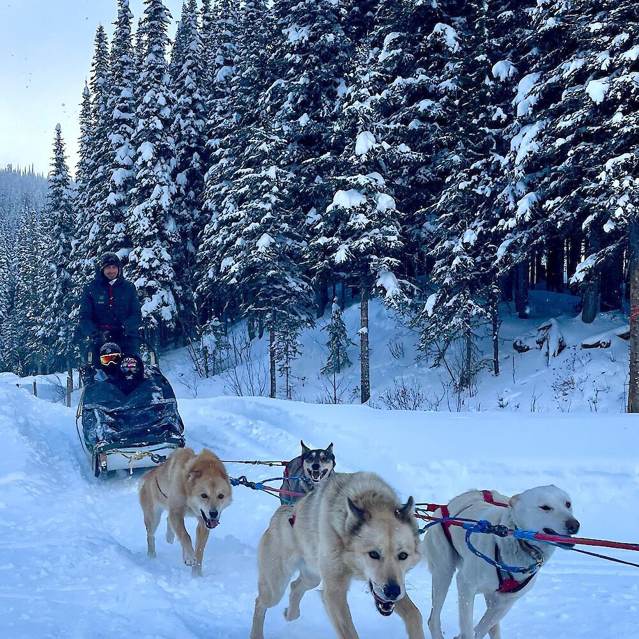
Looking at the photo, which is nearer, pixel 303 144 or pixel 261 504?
pixel 261 504

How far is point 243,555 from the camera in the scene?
200 inches

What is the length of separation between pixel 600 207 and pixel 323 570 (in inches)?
420

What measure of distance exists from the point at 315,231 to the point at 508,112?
23.3 feet

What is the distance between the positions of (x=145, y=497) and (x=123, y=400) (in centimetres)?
259

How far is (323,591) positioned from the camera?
293 centimetres

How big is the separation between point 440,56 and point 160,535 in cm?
1672

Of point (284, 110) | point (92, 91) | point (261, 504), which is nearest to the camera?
point (261, 504)

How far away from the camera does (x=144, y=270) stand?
2303 centimetres

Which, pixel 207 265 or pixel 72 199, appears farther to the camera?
pixel 72 199

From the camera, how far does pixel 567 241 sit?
21.3m

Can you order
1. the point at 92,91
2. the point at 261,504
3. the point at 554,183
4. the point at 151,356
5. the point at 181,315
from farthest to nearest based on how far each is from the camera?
1. the point at 92,91
2. the point at 181,315
3. the point at 554,183
4. the point at 151,356
5. the point at 261,504

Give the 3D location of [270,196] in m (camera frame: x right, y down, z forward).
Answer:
(-1.72, -4.34, 18.41)

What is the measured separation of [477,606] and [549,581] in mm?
753

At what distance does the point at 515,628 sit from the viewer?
370 cm

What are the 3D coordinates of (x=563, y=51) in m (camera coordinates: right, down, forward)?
(6.38, -7.01, 13.66)

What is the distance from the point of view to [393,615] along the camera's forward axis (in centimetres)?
391

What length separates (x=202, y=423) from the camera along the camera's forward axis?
34.2 ft

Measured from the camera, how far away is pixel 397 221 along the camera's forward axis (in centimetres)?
1608

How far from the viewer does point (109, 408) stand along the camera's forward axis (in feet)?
24.6

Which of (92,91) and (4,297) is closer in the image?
(92,91)

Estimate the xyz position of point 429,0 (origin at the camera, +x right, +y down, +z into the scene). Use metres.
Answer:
(3.55, -10.34, 16.91)

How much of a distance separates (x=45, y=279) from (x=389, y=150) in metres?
29.8
